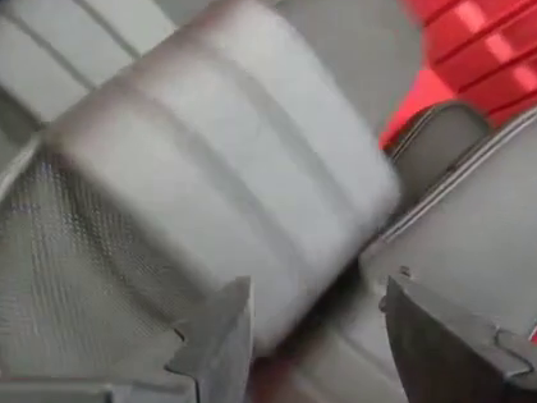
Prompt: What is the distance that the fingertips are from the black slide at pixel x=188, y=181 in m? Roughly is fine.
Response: 0.06

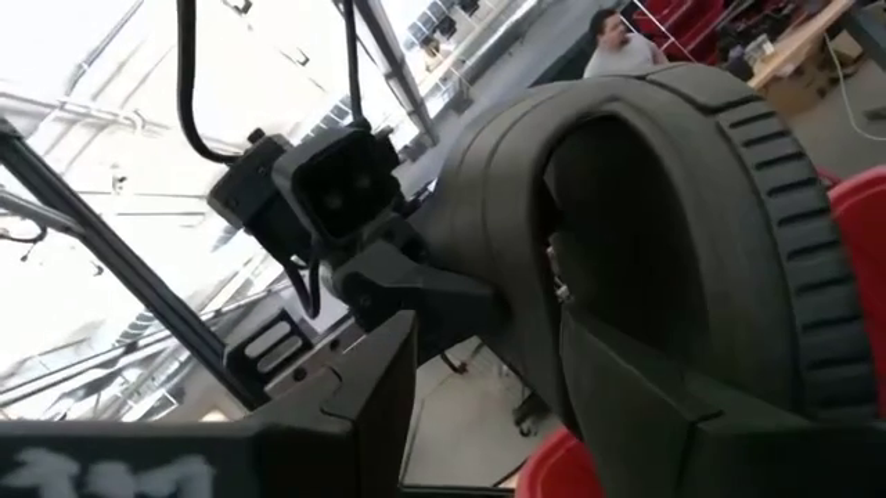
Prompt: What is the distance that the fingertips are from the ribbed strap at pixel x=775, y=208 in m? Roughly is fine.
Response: 0.07

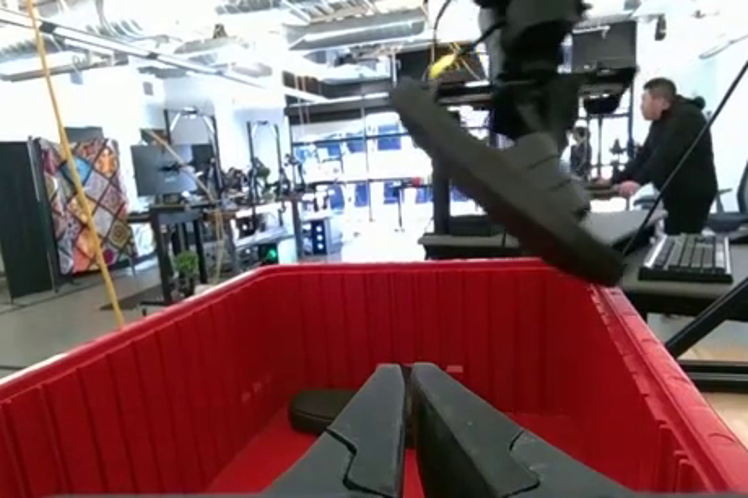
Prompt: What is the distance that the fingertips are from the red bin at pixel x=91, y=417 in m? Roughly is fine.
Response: 0.37

